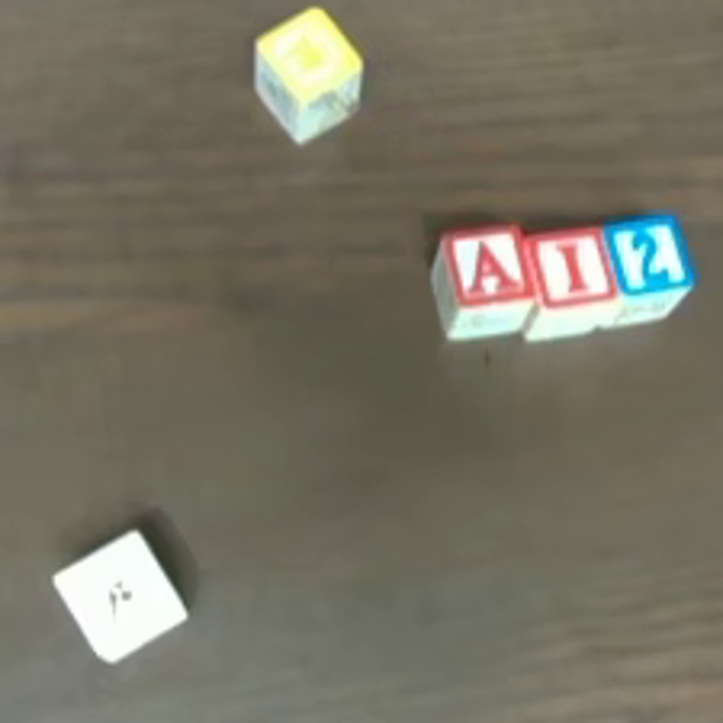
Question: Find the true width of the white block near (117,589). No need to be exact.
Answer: 31 millimeters

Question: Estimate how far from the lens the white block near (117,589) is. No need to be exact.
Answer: 334 millimeters

